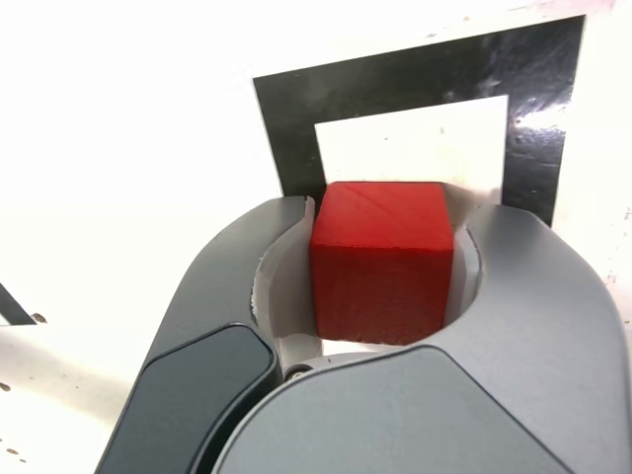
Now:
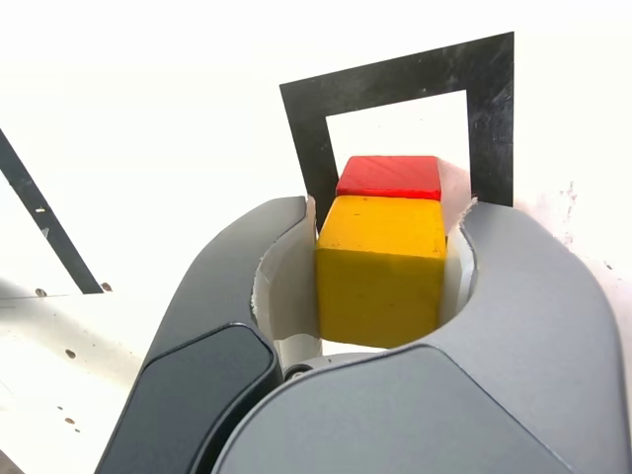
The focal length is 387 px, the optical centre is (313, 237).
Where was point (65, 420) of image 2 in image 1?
[7, 451]
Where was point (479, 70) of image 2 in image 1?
[529, 68]
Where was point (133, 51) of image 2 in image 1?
[36, 23]
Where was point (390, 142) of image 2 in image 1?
[400, 159]
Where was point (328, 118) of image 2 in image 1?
[318, 125]
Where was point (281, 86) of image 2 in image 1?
[256, 80]
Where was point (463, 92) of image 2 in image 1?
[504, 98]
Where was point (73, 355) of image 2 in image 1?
[8, 389]
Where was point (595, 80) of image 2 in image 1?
out of view
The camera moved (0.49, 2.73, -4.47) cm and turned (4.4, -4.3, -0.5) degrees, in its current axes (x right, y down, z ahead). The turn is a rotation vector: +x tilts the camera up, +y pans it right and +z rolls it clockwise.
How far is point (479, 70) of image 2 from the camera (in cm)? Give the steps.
Same point in image 1: (529, 68)
Lens distortion: small
Without the rotation = (529, 68) rotated by (-4.4, 4.3, 0.5) degrees = (563, 98)
Shift in x = 563 - 479 = 84 px
Pixels from centre = 563 - 313 = 250 px
Depth = (focal length * move right - pixels from centre * move ahead) / shift = (387 * 0.49 - 250 * (-4.47)) / 84 = (189.63 - (-1117.5)) / 84 = 1307.13 / 84 = 15.6 cm
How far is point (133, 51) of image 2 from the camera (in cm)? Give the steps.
Same point in image 1: (36, 23)
Lens distortion: small
Without the rotation = (36, 23) rotated by (-4.4, 4.3, 0.5) degrees = (88, 67)
Shift in x = 88 - 133 = -45 px
Pixels from centre = 88 - 313 = -225 px
Depth = (focal length * move right - pixels from centre * move ahead) / shift = (387 * 0.49 - (-225) * (-4.47)) / (-45) = (189.63 - 1005.75) / (-45) = -816.12 / (-45) = 18.1 cm
